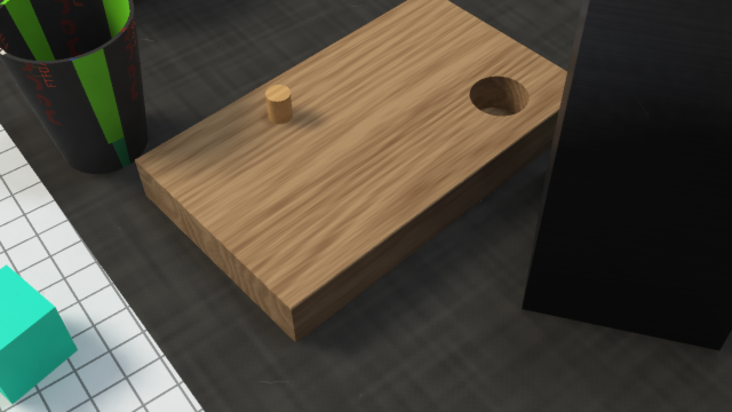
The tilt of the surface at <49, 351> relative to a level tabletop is 90 degrees.
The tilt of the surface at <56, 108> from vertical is 7 degrees.
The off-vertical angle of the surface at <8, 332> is 90 degrees.
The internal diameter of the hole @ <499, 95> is 28 mm.
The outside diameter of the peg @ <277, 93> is 11 mm.
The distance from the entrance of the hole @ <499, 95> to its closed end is 20 mm.
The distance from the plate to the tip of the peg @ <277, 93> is 14 mm.
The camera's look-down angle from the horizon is 49 degrees.
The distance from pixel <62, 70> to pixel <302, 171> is 107 mm.
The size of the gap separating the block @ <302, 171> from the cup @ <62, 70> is 19 mm.
